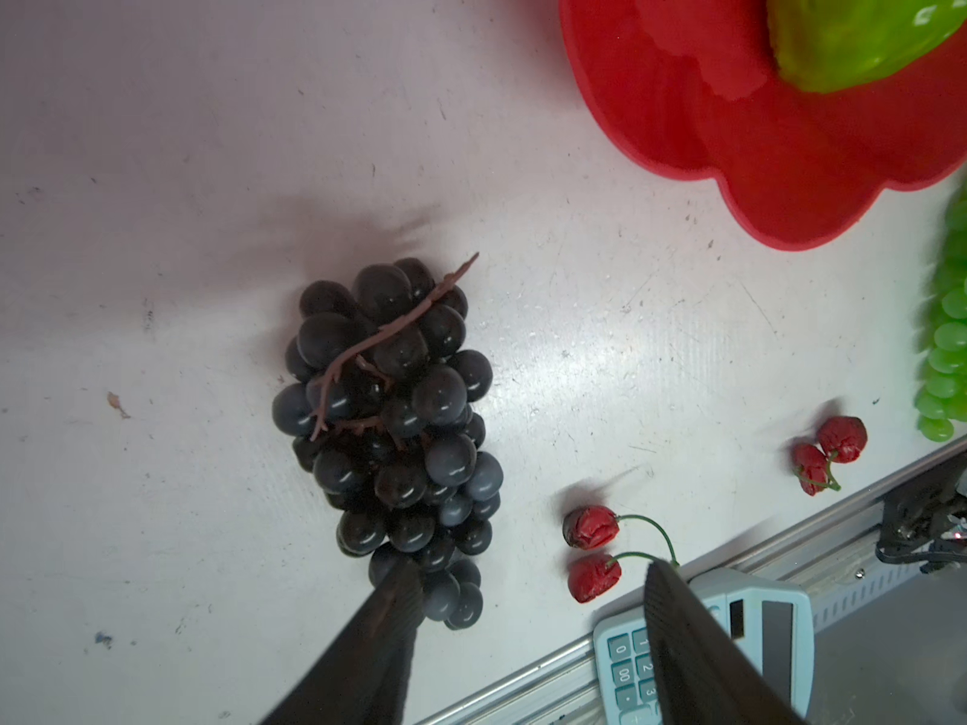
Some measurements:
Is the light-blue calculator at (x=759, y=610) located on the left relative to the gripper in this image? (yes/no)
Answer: no
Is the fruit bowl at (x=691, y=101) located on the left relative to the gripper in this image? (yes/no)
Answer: no
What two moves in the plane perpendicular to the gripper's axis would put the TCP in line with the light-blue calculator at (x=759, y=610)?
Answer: 16 centimeters to the right, 18 centimeters down
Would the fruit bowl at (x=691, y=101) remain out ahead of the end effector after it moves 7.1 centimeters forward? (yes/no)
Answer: yes
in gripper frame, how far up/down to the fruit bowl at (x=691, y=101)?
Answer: 10 centimeters up
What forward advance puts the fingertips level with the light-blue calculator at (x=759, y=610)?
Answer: 11 centimeters
